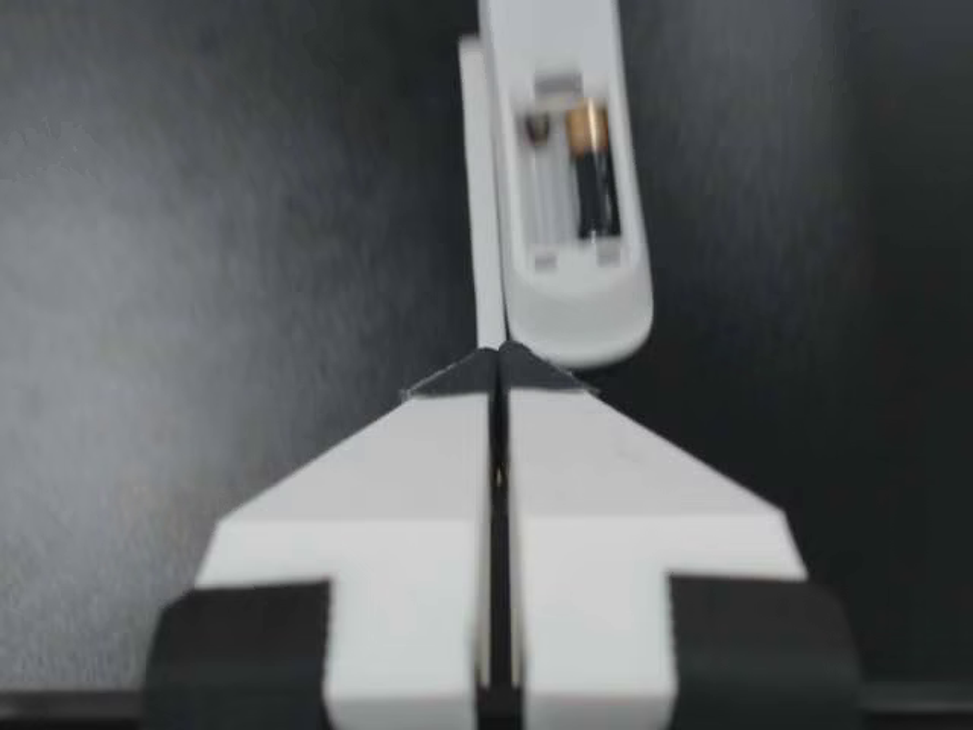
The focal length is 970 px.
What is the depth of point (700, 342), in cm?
32.0
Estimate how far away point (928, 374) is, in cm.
31.4
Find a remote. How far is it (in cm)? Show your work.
Pixel: (570, 291)
Opposite edges: (500, 187), (636, 175)
Apparent span = sqrt((636 - 500)^2 + (187 - 175)^2) = 137 px
Physical span: about 4.3 cm
Depth = focal length * physical span / apparent span = 970 * 4.3 / 137 = 30.4 cm
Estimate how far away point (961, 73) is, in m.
0.335
